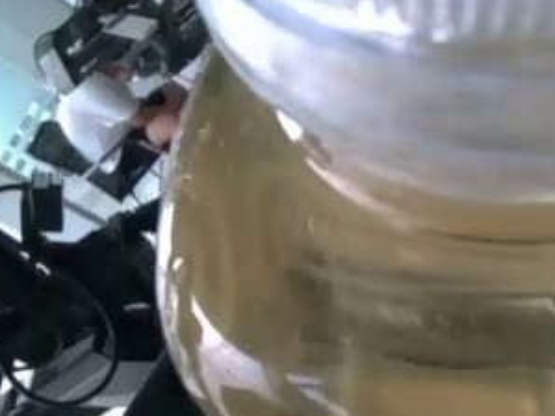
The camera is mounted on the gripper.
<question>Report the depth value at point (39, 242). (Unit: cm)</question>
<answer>Approximately 54.2 centimetres.</answer>
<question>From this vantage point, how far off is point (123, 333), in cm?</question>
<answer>Approximately 54.8 centimetres.</answer>
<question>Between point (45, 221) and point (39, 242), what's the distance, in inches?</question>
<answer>Approximately 0.7 inches.</answer>
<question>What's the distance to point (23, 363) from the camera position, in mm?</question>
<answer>Approximately 553 millimetres.</answer>
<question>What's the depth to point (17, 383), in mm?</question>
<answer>Approximately 552 millimetres.</answer>
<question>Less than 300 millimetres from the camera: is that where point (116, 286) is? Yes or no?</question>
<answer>No.</answer>
